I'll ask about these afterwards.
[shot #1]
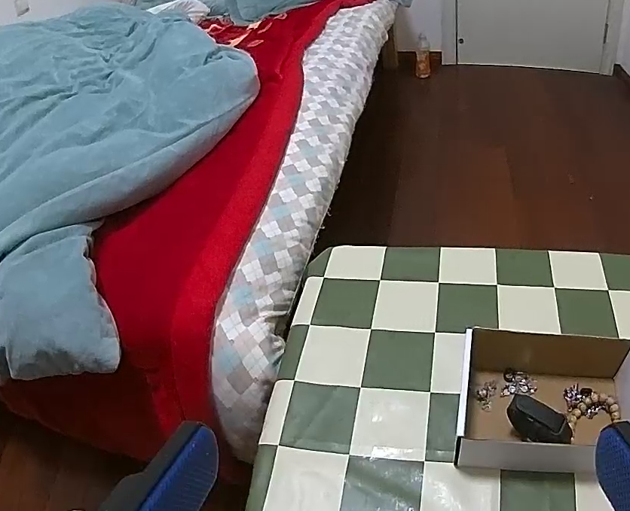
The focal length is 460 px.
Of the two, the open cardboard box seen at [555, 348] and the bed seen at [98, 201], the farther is the bed.
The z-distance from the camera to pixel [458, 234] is 129.2 cm.
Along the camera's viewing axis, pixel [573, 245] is 117.8 cm out.
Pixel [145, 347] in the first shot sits 55.2 cm from the camera.
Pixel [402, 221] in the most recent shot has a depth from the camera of 137.1 cm.
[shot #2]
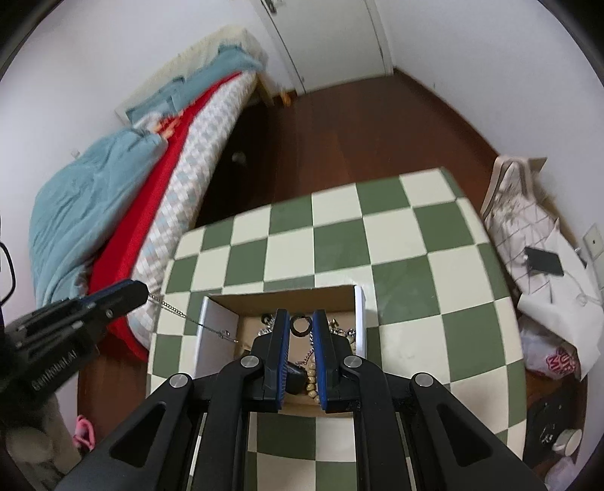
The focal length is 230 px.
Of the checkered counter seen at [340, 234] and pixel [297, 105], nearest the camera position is the checkered counter seen at [340, 234].
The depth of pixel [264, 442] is 21.7 cm.
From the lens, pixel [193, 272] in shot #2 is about 40.1 cm away.
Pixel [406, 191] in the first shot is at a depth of 147.6 cm.
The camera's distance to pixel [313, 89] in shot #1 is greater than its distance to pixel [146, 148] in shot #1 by 29.1 cm.
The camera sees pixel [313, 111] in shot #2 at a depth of 151.2 cm.
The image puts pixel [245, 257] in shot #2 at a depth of 37.3 cm.
